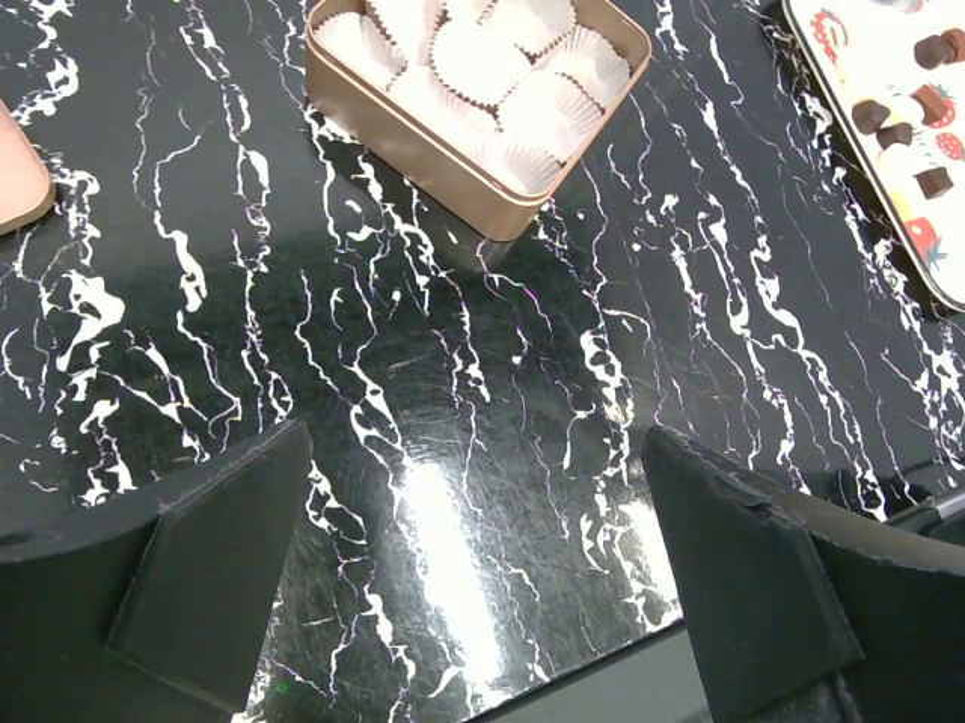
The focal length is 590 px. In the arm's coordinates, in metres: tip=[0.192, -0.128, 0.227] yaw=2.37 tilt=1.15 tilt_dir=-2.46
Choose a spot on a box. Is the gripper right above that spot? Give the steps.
Box: pixel (493, 210)
Going straight down, the gripper lands at: (381, 492)
Offset right in the image: about 0.057 m
Offset up in the image: about 0.180 m
Image right, in the arm's axes = (cos(yaw), sin(yaw)) = (cos(2.37), sin(2.37)) = (-0.717, 0.697)
Image up, in the arm's axes = (-sin(yaw), cos(yaw)) = (-0.697, -0.717)
Move = offset right * image right + offset up * image up = 0.057 * (-0.717, 0.697) + 0.180 * (-0.697, -0.717) = (-0.166, -0.089) m
New position = tip + move = (0.192, -0.128) + (-0.166, -0.089) = (0.026, -0.217) m
Length of the move = sqrt((-0.166)^2 + (-0.089)^2) = 0.188 m
Lined up (within 0.02 m)? 0.188 >= 0.02, so no
